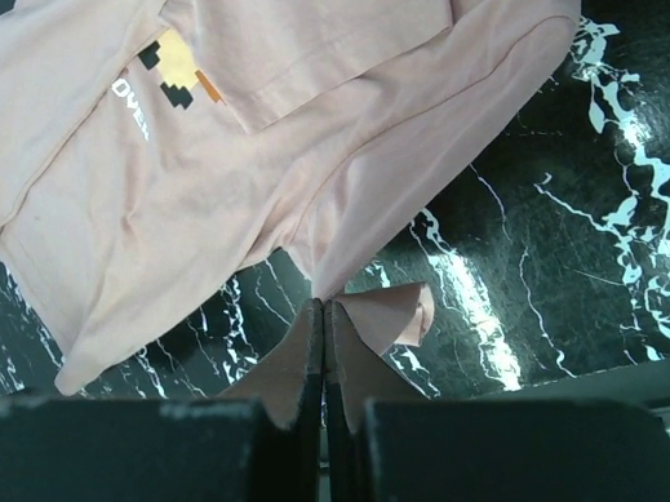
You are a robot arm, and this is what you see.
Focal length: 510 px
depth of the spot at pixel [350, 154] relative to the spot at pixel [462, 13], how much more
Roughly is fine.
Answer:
5 cm
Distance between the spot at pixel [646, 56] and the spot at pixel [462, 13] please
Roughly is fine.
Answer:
9 cm
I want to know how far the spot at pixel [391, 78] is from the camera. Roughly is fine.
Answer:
30 cm
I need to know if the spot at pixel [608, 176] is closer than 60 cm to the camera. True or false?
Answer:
True
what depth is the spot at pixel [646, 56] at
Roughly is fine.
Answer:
25 cm
